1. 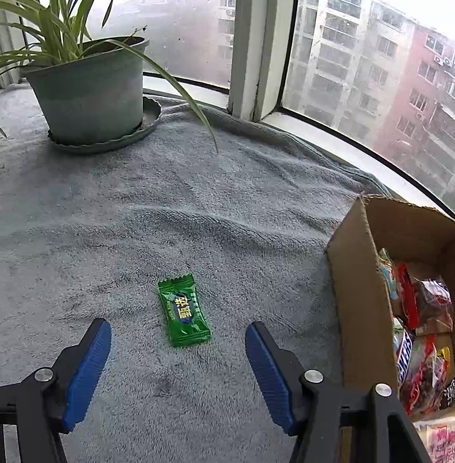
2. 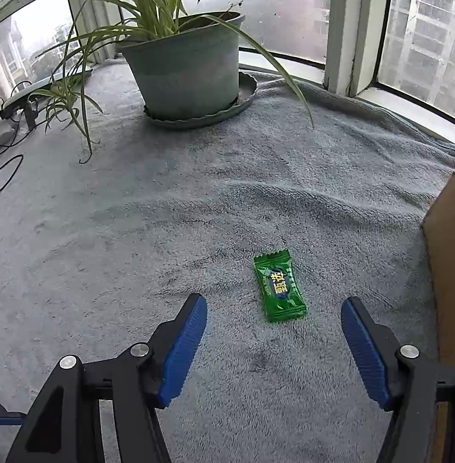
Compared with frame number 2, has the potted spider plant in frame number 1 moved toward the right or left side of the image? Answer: left
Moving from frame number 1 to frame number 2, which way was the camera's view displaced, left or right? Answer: left
